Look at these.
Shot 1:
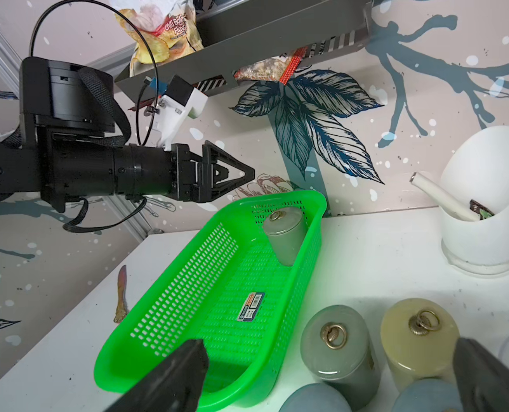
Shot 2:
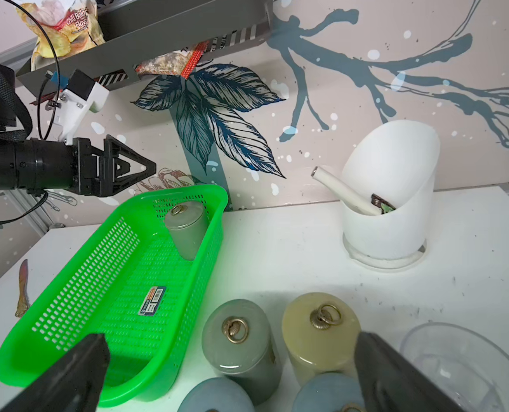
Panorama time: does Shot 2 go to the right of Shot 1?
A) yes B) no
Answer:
A
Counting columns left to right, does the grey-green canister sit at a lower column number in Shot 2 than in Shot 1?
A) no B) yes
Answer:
B
